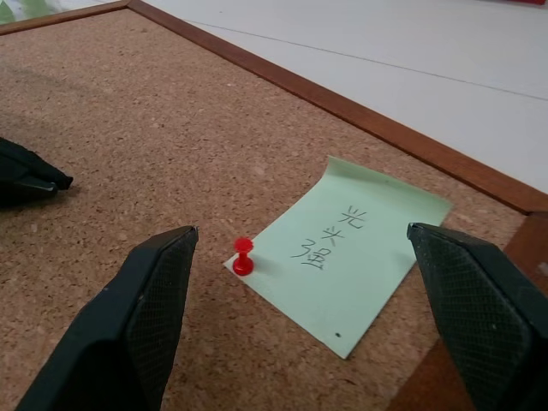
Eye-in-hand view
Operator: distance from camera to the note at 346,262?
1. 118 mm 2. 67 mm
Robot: 1
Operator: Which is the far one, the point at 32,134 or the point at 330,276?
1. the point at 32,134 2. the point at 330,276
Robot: 1
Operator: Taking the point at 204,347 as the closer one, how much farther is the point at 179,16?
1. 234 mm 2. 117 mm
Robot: 1
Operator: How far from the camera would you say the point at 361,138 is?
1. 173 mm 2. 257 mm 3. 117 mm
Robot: 1
